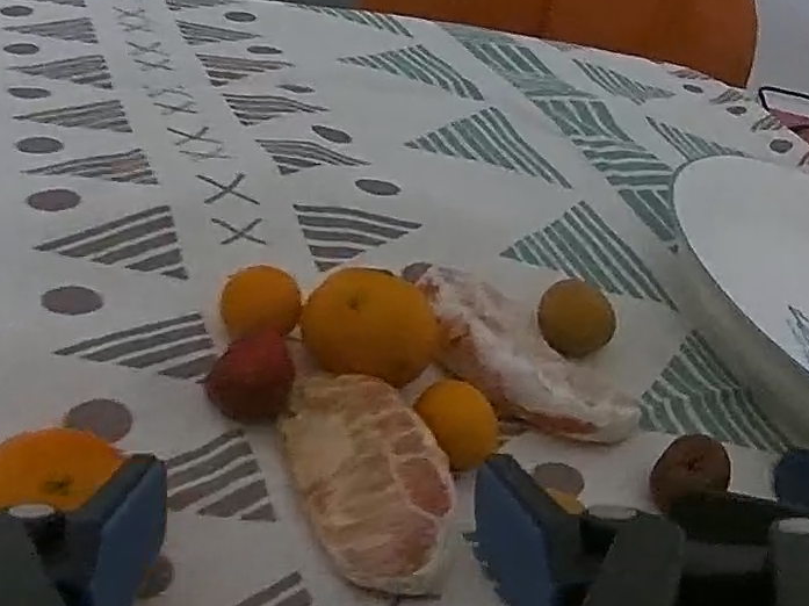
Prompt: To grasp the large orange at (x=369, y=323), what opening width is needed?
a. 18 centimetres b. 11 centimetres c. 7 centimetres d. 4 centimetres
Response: d. 4 centimetres

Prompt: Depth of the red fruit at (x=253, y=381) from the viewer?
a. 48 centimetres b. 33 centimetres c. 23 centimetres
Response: c. 23 centimetres

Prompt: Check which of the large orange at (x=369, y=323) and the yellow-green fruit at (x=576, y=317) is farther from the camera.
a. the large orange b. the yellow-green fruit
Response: b. the yellow-green fruit

